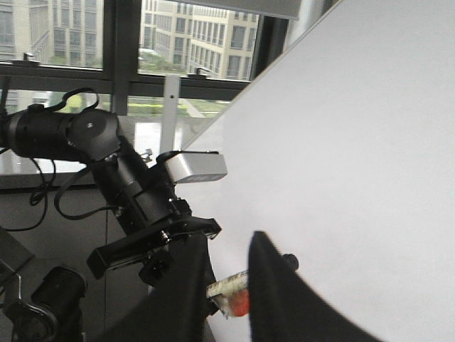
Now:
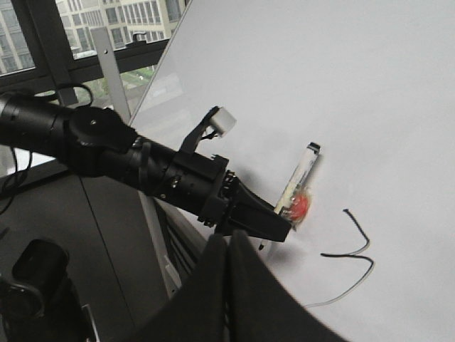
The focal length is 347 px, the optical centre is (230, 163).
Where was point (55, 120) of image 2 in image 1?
moved
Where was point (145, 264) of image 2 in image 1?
[133, 288]
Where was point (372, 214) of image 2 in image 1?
out of view
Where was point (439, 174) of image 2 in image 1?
out of view
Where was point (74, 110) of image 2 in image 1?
moved
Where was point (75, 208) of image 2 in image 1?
[92, 217]
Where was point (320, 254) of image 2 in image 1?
out of view
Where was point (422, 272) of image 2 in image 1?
out of view
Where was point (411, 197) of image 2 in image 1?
out of view
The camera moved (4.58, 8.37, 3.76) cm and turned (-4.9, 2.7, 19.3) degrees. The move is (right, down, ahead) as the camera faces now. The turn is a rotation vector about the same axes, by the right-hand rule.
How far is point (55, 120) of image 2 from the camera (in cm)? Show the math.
Same point in image 1: it moved, so can't triangulate
Depth ≈ 34.1 cm
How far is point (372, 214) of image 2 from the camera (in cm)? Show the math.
Same point in image 1: out of view, so can't triangulate
Depth ≈ 33.9 cm
